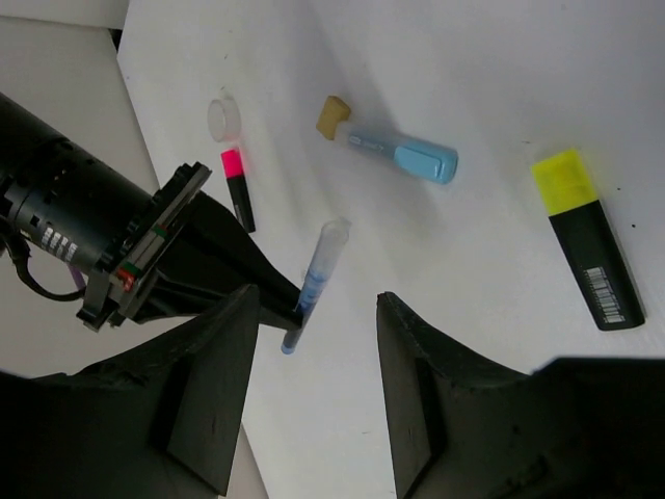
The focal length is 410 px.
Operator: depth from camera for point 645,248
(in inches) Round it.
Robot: Point 645,248 sits about 9 inches away.
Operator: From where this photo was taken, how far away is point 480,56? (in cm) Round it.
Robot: 26 centimeters from the camera.
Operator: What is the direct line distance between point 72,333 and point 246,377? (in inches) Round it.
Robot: Around 22 inches.
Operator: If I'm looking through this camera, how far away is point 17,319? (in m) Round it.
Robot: Roughly 0.55 meters from the viewpoint.
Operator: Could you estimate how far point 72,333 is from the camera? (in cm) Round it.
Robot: Approximately 58 centimeters.
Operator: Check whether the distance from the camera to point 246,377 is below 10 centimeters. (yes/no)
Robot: no
